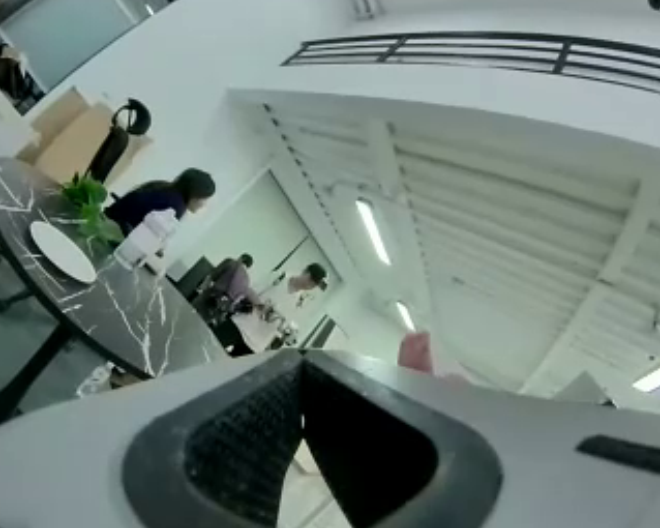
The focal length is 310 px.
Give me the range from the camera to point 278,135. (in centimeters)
about 400.5 centimeters
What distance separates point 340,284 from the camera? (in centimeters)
about 675.8 centimeters
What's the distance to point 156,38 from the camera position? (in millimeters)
about 2423 millimeters
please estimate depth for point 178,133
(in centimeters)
about 307.4 centimeters
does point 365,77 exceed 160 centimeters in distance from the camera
yes
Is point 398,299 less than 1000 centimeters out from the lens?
yes
